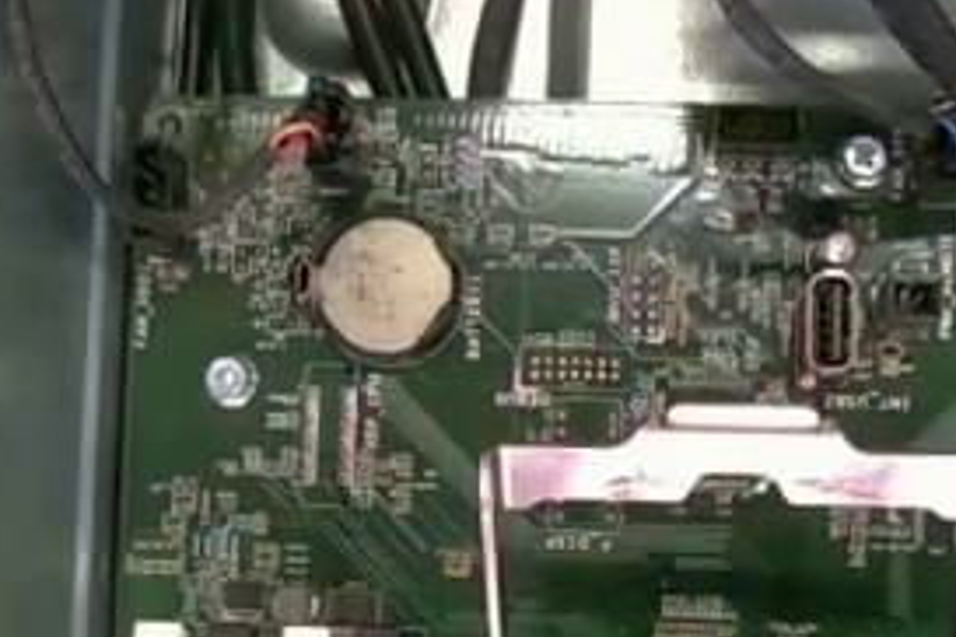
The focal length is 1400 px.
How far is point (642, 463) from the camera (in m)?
0.16
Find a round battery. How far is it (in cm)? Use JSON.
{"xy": [376, 281], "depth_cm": 20.3}
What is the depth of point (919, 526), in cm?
20.7
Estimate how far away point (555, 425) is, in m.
0.21
